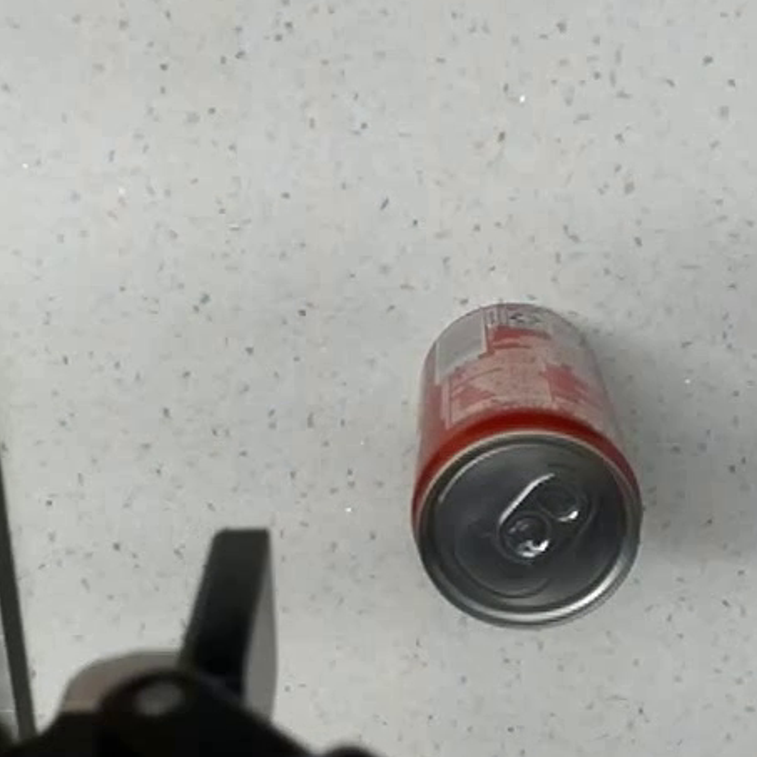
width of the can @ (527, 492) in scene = 0.053 metres
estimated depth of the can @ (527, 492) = 0.305 metres
